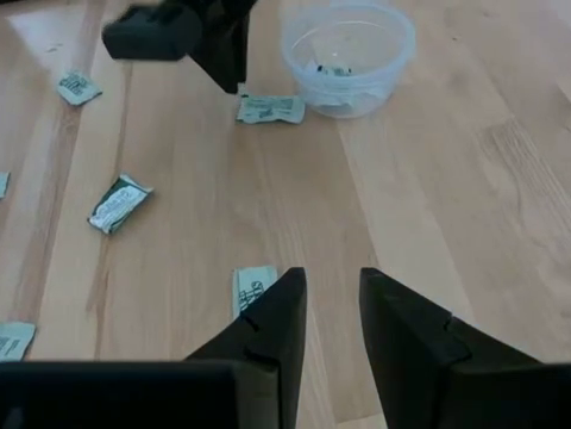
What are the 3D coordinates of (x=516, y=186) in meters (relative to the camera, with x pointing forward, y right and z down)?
(0.274, 0.167, -0.020)

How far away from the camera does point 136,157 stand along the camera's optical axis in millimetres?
337

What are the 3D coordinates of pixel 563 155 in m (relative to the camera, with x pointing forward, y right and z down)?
(0.283, 0.209, -0.044)

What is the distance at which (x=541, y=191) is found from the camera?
26.9 centimetres

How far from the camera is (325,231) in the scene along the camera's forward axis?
274 millimetres

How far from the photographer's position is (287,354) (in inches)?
2.54

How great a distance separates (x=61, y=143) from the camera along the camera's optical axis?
0.359 m

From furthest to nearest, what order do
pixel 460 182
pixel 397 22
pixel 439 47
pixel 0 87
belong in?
1. pixel 0 87
2. pixel 439 47
3. pixel 397 22
4. pixel 460 182

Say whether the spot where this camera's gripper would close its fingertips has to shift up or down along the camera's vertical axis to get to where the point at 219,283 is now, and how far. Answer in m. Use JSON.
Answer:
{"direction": "down", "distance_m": 0.027}

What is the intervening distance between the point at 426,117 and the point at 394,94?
38 millimetres

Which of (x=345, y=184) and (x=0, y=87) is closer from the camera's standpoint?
(x=345, y=184)

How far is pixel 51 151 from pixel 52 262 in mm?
120

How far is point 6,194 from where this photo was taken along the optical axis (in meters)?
0.332

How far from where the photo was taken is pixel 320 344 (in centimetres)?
23.4

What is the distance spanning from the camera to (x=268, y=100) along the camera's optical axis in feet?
1.153

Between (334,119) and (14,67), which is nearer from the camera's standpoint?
(334,119)

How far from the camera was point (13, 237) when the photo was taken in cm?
30.6

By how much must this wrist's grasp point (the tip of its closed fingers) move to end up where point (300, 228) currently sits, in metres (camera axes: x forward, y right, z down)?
(0.170, -0.002, -0.009)

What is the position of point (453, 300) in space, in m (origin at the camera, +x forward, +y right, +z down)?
(0.237, 0.105, 0.054)

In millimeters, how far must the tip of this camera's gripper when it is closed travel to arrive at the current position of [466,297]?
166

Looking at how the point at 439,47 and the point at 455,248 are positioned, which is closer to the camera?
the point at 455,248

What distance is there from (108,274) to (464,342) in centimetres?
26.7

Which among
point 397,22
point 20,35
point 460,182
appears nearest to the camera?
point 460,182

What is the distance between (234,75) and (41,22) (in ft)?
1.078

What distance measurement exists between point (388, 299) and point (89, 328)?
0.785ft

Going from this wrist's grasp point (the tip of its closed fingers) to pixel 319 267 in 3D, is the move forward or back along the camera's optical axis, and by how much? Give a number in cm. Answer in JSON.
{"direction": "forward", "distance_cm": 15.2}

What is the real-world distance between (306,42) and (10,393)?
0.338 meters
